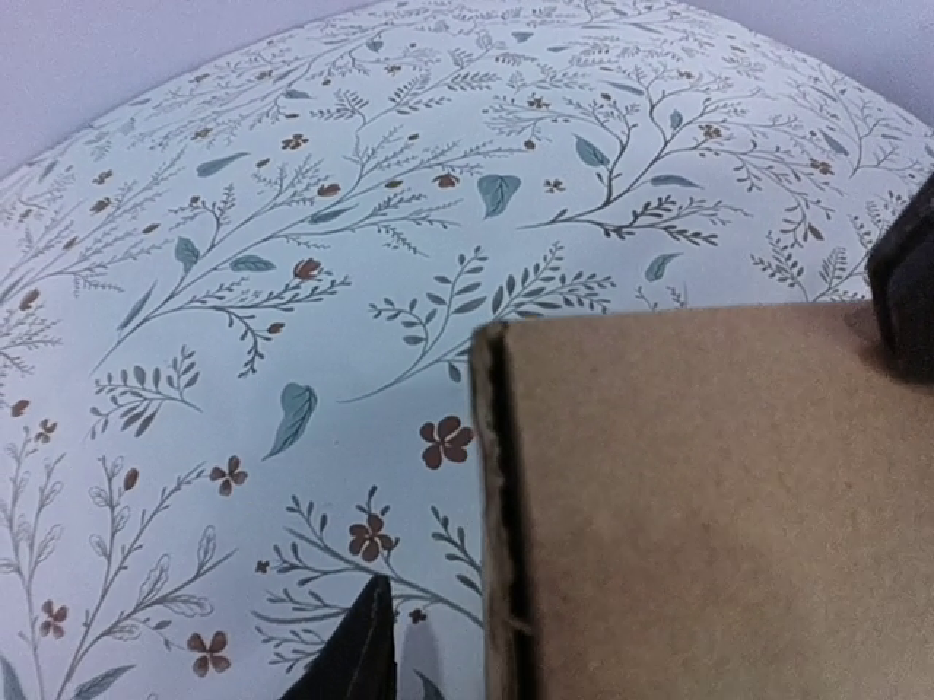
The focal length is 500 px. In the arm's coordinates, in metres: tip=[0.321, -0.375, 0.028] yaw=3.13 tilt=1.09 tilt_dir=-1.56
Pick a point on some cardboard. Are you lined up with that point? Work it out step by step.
Cardboard: pixel (708, 480)
Spot straight below the gripper: (467, 614)
Error right in the picture ≈ 0.023 m
Error up in the picture ≈ -0.001 m
Picture right, in the arm's axes = (cos(yaw), sin(yaw)) = (cos(3.13), sin(3.13)) = (-1.000, 0.012)
Picture up, in the arm's axes = (-sin(yaw), cos(yaw)) = (-0.012, -1.000)
Move = error right × picture right + error up × picture up = 0.023 × (-1.000, 0.012) + (-0.001) × (-0.012, -1.000) = (-0.023, 0.001) m
Target = tip + move = (0.321, -0.375) + (-0.023, 0.001) = (0.298, -0.374) m
Distance to move = √((-0.023)² + 0.001²) = 0.023 m
Lined up (within 0.02 m)? 0.023 ≥ 0.02, so no
